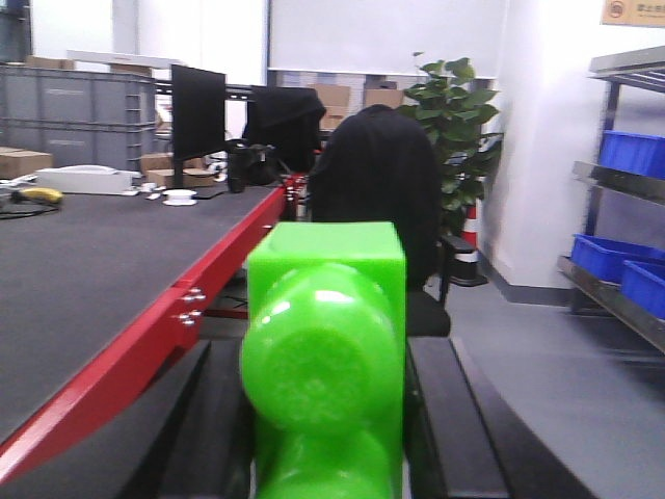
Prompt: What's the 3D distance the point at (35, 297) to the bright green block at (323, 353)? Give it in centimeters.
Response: about 100.6 cm

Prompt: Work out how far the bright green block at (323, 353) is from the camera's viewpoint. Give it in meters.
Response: about 0.081 m

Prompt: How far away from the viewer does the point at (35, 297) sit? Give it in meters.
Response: about 0.936 m

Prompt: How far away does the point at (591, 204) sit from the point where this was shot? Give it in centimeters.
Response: about 283.6 cm

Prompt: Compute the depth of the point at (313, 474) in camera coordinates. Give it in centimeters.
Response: about 8.9 cm

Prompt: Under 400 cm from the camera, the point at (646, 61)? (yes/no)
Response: yes

